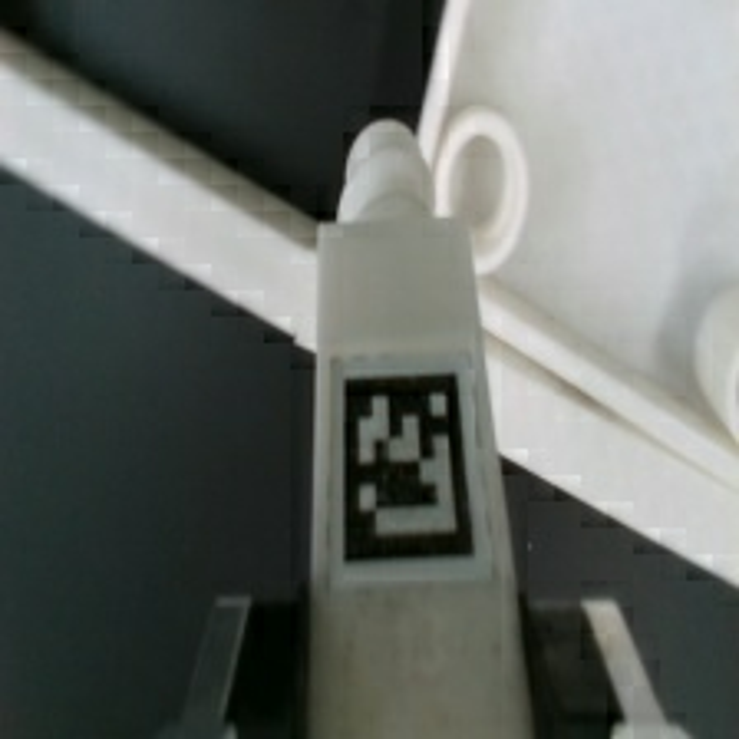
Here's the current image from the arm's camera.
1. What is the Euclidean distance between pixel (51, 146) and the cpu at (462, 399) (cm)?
I can't tell, because I don't see any cpu.
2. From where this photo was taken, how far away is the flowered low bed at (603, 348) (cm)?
This image doesn't seem to have a flowered low bed in it.
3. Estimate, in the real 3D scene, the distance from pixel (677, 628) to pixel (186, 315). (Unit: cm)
~24.2 cm
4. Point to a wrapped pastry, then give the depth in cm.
I don't see a wrapped pastry.
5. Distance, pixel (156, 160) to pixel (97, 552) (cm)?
~13.5 cm
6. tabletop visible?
yes
